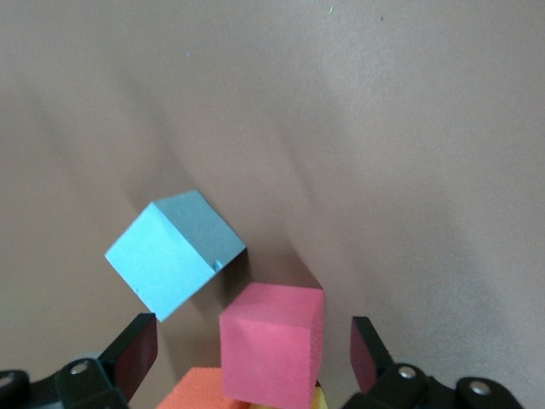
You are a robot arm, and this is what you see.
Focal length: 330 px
**How far is it from the spot at pixel (203, 242) over to the spot at pixel (19, 295)? (Unit: cm) Answer in JSON.**
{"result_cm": 25.7}

**How far back is the spot at pixel (211, 343) relative to the spot at pixel (513, 145), as seen by the camera? (Unit: cm) Answer in JSON.**
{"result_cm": 8.7}

**Please identify which of the spot at pixel (492, 171) and the spot at pixel (54, 314) is nearest the camera. Answer in JSON.**
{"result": "spot at pixel (492, 171)"}

**what is distance of the spot at pixel (19, 295) to the camera
(Unit: cm) Answer in JSON.**
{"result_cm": 34.2}

**which of the spot at pixel (203, 242) and the spot at pixel (78, 152) does the camera see from farther away
Answer in JSON.**
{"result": "spot at pixel (78, 152)"}

**What's the as-the-crow-flies distance from the spot at pixel (492, 171) to the spot at pixel (513, 145)? (Unit: cm) Answer in JSON.**
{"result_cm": 1.9}

